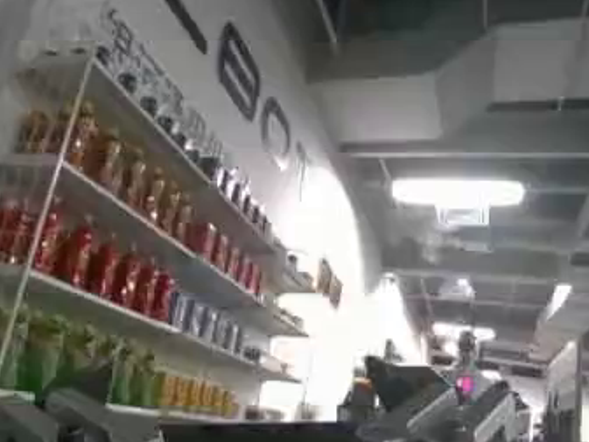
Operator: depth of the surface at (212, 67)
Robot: 2.79 metres from the camera.
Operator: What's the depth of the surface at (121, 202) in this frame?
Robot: 1.64 metres.
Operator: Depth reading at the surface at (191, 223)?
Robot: It's roughly 2.26 metres from the lens.
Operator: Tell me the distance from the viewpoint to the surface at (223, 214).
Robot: Maybe 2.40 metres.
